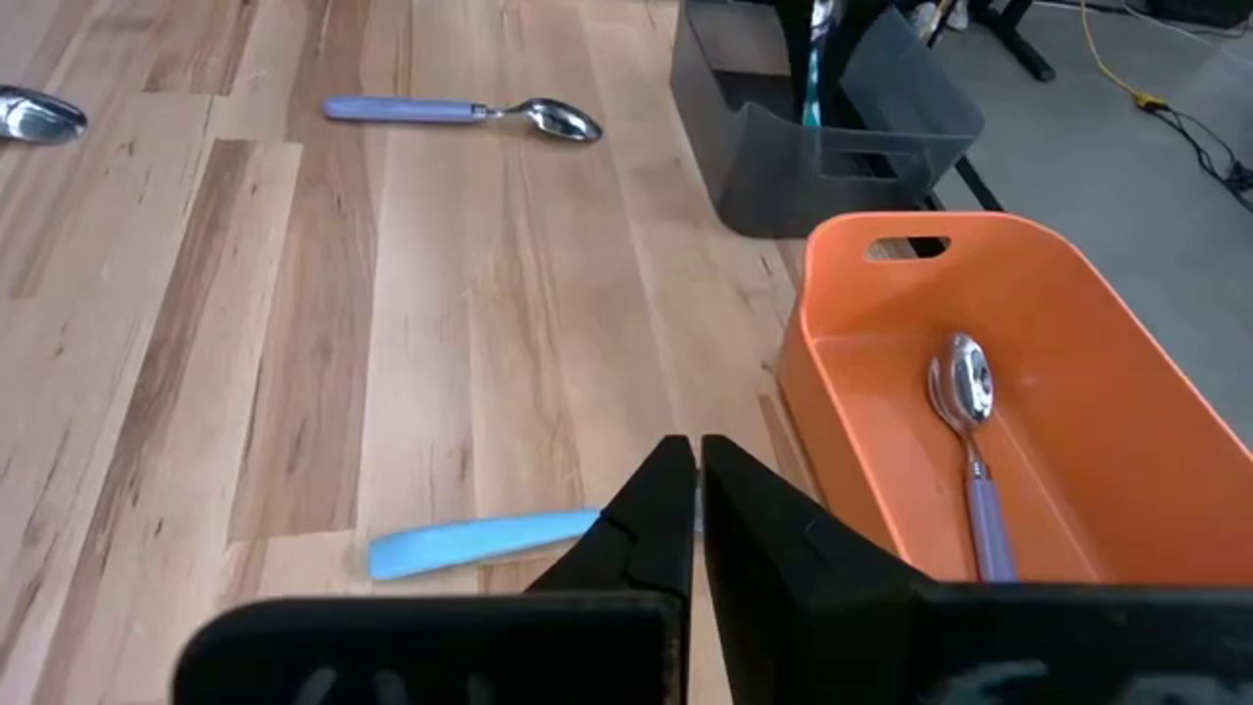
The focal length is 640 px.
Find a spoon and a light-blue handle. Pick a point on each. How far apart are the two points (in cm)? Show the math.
Spoon: pixel (558, 118), depth ≈ 39.7 cm
Light-blue handle: pixel (376, 108), depth ≈ 37.3 cm
Difference across the image ≈ 10.5 cm
Depth difference = 39.7 − 37.3 = 2.4 cm
Distance = √(difference across the image² + depth difference²) = √(10.5² + 2.4²) = 10.8 cm
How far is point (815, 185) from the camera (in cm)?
35.0
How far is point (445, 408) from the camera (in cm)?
27.4
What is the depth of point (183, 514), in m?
0.23
